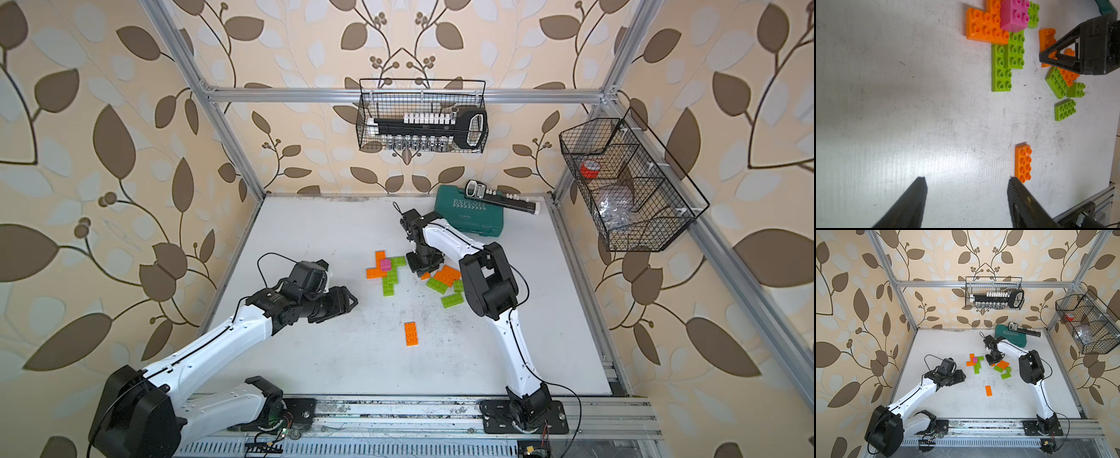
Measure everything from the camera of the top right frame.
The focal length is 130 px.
Operator: tell me up or down in the wrist image to point at the pink brick at <1014, 12>
Use a full sentence.
Robot: Going by the hand-eye camera, the hand must shift toward the pink brick at <1014, 12> up.
Operator: Guess how far the pink brick at <1014, 12> is from the lens. Measure in centimetres. Use a full sentence.
Robot: Measured from the camera, the pink brick at <1014, 12> is 16.4 cm away.
Operator: If the gripper were to line up with the pink brick at <1014, 12>, would it shift left or right? Use a full sentence.
Robot: For alignment with the pink brick at <1014, 12>, the direction of travel is right.
